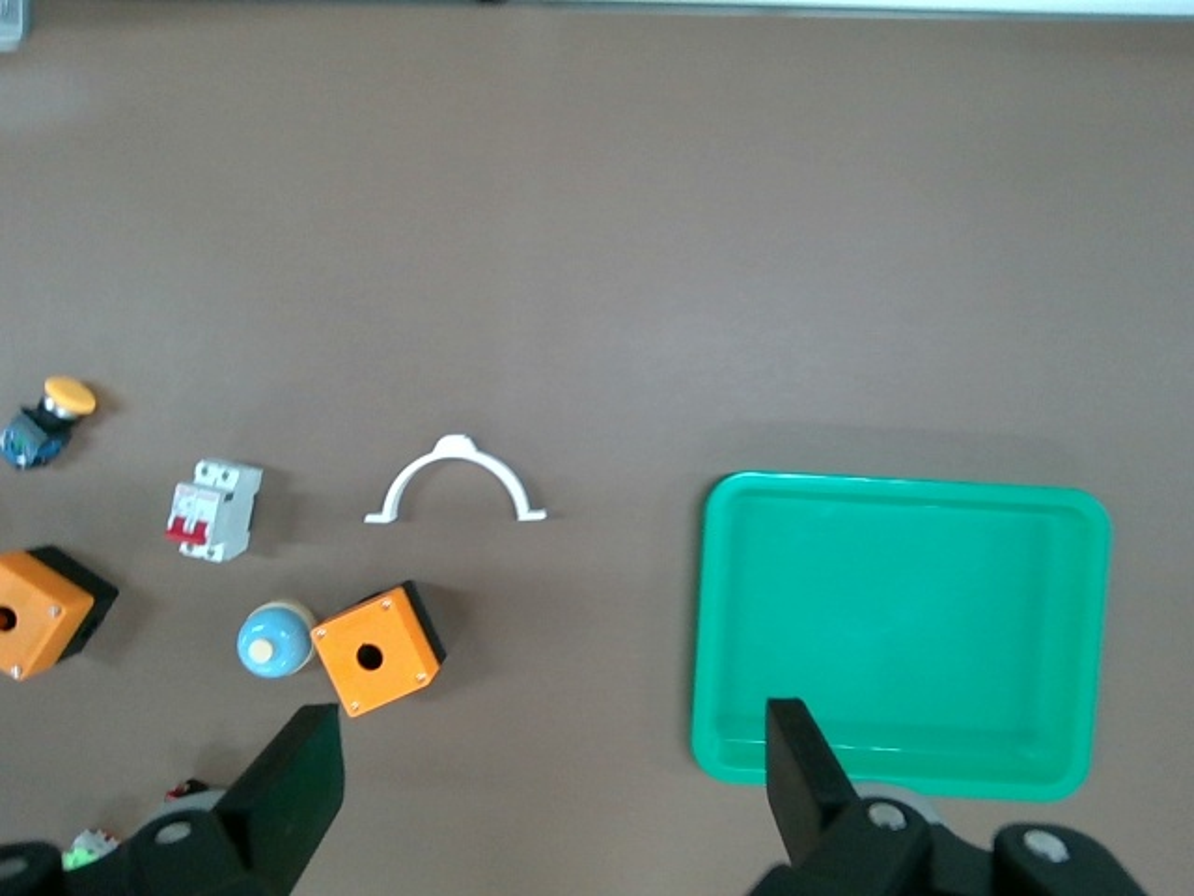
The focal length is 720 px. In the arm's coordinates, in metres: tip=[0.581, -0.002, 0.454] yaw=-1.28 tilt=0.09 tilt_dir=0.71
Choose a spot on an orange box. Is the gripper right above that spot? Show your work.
Orange box: pixel (379, 648)
Where the gripper would land: (604, 503)
Gap right in the picture ~ -0.177 m
Gap up in the picture ~ -0.106 m
Picture right, in the arm's axes = (cos(yaw), sin(yaw)) = (cos(-1.28), sin(-1.28)) = (0.287, -0.958)
Picture up, in the arm's axes = (-sin(yaw), cos(yaw)) = (0.958, 0.287)
Move = gap right * picture right + gap up * picture up = -0.177 * (0.287, -0.958) + (-0.106) * (0.958, 0.287) = (-0.152, 0.139) m
Goal = tip + move = (0.581, -0.002) + (-0.152, 0.139) = (0.429, 0.137) m
Length of the move = sqrt((-0.152)**2 + 0.139**2) = 0.206 m
Lined up (within 0.02 m)? 0.206 >= 0.02, so no
